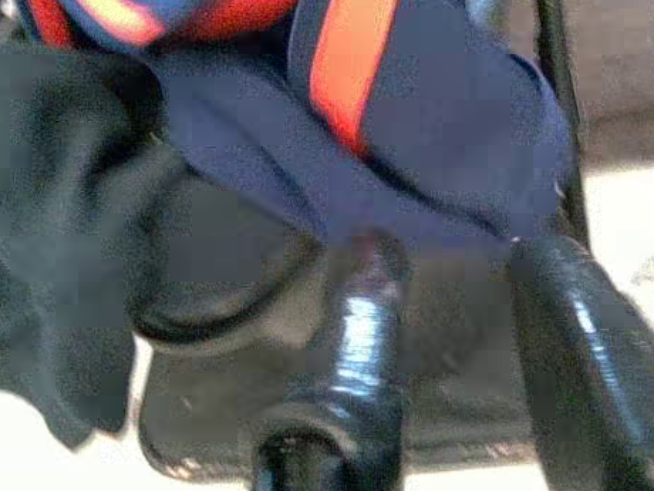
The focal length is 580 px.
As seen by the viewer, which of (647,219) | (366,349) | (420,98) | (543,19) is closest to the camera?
(366,349)

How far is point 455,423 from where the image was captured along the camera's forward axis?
15.76 inches

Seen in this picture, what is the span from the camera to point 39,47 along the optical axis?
24.9 centimetres

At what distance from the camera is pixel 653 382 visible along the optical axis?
0.059 m

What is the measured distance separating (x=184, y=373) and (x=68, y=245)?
0.366 metres

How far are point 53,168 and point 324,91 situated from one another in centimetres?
10.9

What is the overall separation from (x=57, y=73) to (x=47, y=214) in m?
0.073

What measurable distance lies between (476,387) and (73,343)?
0.297 m

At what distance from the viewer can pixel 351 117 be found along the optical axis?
16.7 cm

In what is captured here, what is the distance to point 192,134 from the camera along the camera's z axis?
186 mm

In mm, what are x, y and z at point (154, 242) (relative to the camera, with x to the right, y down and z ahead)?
(-54, -1, 187)

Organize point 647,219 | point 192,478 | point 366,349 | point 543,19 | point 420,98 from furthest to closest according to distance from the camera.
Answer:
point 647,219
point 192,478
point 543,19
point 420,98
point 366,349

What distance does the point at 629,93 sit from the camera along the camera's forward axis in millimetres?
639

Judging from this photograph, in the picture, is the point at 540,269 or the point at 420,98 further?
the point at 420,98

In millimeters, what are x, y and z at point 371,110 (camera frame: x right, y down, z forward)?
(13, -39, 165)

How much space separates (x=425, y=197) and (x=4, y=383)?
17.5cm

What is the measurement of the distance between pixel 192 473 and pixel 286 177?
379 mm

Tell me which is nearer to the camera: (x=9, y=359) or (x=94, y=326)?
(x=94, y=326)

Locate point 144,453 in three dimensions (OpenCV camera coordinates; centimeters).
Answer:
(-15.2, 17.4, 51.2)

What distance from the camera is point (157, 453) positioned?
1.648ft

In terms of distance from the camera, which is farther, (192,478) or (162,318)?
(192,478)

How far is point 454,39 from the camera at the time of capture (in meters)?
0.160

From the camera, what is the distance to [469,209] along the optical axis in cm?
17.7
